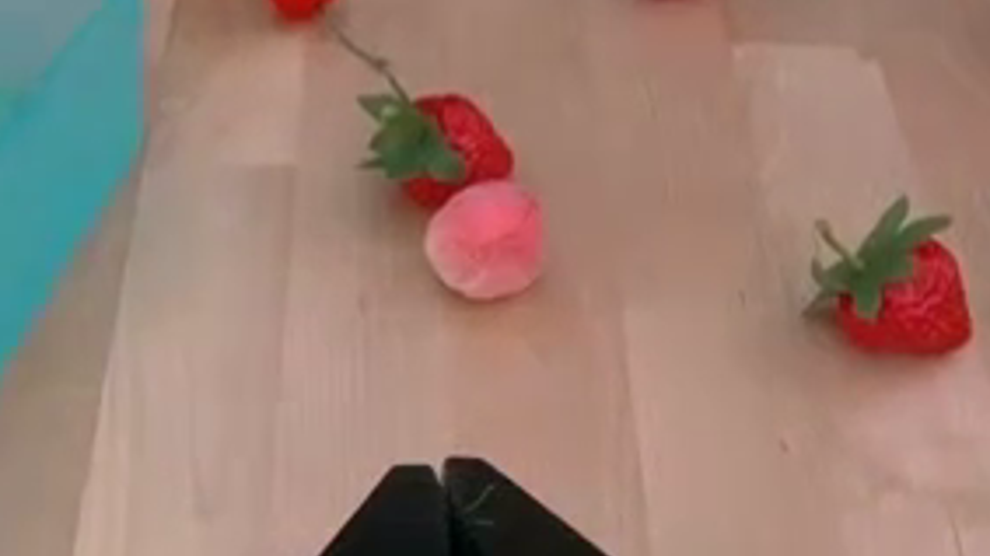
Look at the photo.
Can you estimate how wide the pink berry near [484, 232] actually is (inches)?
1.2 in
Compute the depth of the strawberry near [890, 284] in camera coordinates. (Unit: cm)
29.0 cm
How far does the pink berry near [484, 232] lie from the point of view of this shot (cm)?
30.5 cm
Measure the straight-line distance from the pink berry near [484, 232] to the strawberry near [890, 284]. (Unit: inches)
4.1 in
